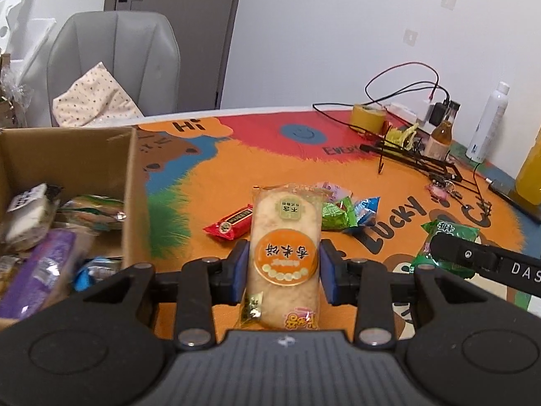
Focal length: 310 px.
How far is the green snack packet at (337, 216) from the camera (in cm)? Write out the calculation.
Actual size ≈ 3.4 cm
Edge pixels: (333, 202), (341, 230)
Size in pixels = √((341 - 333)² + (230 - 202)²) = 29 px
Distance = focal length · actual size / size in pixels = 310 · 3.4 / 29 = 36.3 cm
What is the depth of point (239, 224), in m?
0.31
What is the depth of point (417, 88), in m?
0.95
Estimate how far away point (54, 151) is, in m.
0.23
